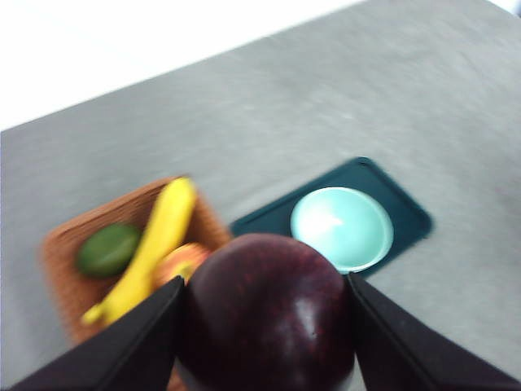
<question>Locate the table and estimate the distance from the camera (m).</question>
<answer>456,107, 0.694 m</answer>
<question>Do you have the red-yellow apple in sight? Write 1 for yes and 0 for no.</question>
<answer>1</answer>
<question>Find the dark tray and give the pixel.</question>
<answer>410,215</answer>
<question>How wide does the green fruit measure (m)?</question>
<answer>0.056</answer>
